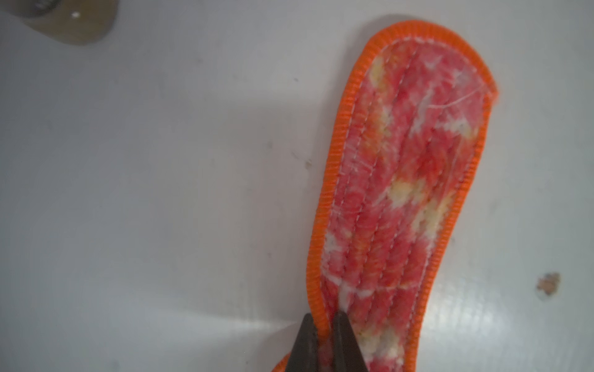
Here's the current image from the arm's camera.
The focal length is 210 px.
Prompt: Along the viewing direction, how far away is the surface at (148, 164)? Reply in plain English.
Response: The picture puts the surface at (148, 164) at a depth of 9.6 cm.

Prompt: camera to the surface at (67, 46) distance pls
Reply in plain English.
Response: From the viewpoint of this photo, the surface at (67, 46) is 9.1 cm away.

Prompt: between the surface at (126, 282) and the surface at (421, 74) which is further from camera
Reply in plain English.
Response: Between the surface at (126, 282) and the surface at (421, 74), the one lying at greater depth is the surface at (126, 282).

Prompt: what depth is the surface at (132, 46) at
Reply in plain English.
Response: Looking through the camera, the surface at (132, 46) is about 8.9 cm away.

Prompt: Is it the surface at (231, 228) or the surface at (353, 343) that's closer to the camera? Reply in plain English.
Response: Of the surface at (231, 228) and the surface at (353, 343), the one in front from the camera's view is the surface at (353, 343).

